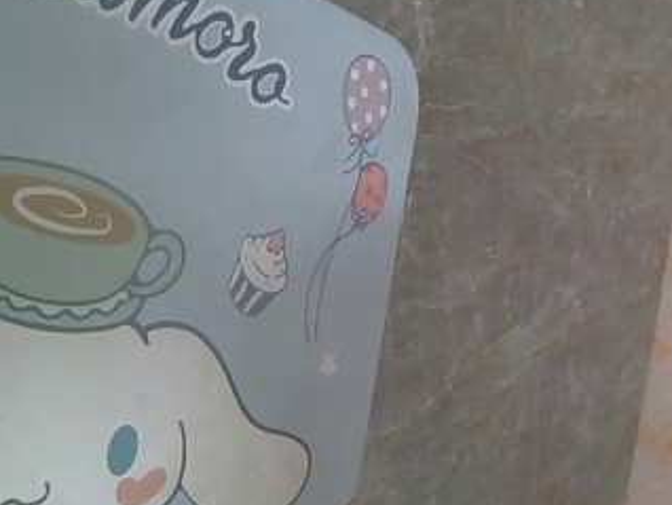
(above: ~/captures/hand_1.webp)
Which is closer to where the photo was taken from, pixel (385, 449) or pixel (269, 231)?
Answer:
Pixel (269, 231).
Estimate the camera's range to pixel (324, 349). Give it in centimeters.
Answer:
17.3 centimeters.
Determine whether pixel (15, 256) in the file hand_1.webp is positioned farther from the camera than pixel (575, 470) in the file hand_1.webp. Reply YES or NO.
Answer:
NO.
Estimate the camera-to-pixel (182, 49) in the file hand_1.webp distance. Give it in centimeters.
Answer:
13.6 centimeters.
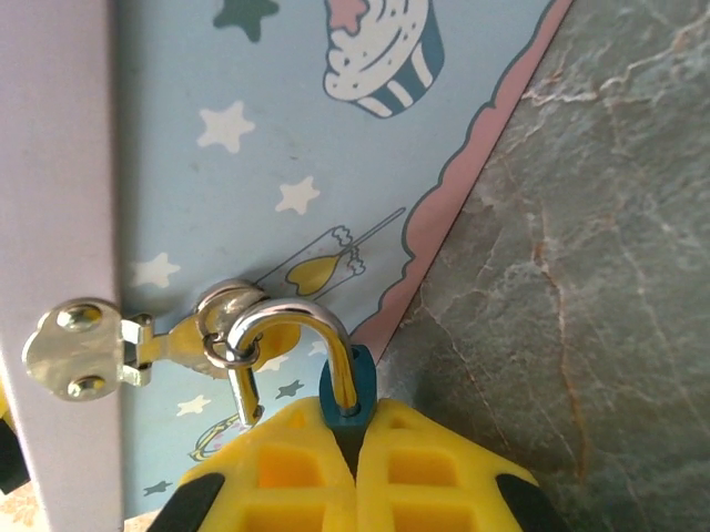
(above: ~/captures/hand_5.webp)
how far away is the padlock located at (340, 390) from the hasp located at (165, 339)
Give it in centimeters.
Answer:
3.2 centimeters.
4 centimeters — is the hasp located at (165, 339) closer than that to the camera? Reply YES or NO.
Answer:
NO.
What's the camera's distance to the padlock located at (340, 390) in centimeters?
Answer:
8.1 centimeters.
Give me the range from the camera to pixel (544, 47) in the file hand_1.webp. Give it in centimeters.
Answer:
39.3 centimeters.
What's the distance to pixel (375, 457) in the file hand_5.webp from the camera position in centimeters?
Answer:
6.8 centimeters.
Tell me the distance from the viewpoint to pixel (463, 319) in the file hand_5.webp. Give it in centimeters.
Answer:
8.5 centimeters.
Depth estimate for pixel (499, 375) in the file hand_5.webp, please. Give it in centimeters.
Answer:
7.8 centimeters.
